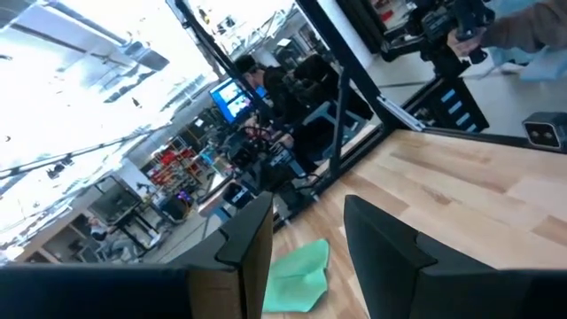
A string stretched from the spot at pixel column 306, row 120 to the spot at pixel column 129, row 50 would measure 4.0 meters.
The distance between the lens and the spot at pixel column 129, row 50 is 4.5 meters.
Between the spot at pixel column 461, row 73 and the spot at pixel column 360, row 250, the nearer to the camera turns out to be the spot at pixel column 360, row 250.
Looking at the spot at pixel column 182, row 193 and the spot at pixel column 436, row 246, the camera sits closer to the spot at pixel column 436, row 246.
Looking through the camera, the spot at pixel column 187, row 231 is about 5.0 meters away.
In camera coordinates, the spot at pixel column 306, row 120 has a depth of 1.9 meters.
